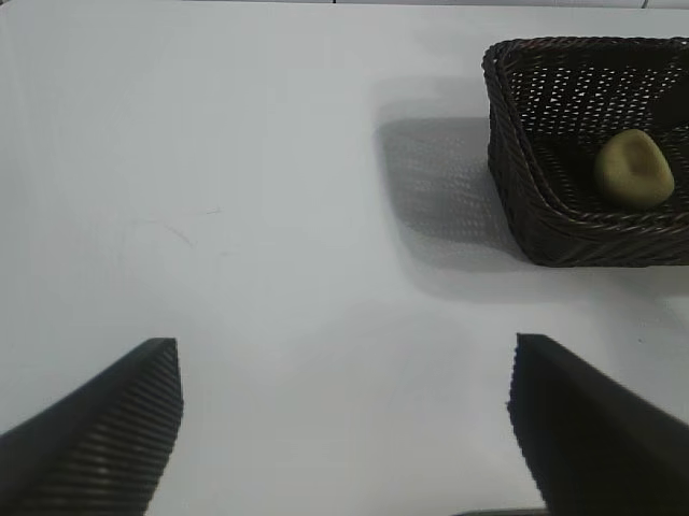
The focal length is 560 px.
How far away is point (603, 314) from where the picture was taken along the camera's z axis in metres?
0.411

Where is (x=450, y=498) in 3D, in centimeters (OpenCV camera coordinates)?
(5.8, 14.8, 32.6)

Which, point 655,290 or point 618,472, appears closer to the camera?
point 618,472

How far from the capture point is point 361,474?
33.1cm

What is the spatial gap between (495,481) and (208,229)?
0.893 ft

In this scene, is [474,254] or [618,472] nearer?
[618,472]

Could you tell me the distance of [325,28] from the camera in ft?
2.050

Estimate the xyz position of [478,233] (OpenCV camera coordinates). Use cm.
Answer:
(10.4, -0.8, 45.4)

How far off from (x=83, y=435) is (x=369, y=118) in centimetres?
48.4

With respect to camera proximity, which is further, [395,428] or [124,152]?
[124,152]

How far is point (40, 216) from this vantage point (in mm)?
437

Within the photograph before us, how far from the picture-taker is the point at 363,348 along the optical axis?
1.255 ft

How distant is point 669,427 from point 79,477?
85mm

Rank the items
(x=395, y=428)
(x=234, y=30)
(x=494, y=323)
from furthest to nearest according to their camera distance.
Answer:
(x=234, y=30), (x=494, y=323), (x=395, y=428)

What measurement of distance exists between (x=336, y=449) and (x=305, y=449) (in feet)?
0.062

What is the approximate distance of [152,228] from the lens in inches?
17.19

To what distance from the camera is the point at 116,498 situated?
0.091 m

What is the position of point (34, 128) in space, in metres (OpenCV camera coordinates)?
(-0.280, -0.103, 0.497)

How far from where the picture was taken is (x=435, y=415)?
1.169 ft

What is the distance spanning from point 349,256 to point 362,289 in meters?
0.032

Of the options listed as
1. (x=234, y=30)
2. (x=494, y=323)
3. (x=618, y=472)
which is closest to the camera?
(x=618, y=472)

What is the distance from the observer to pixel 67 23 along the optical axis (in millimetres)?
599

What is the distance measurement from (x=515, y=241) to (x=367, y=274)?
12.6 cm
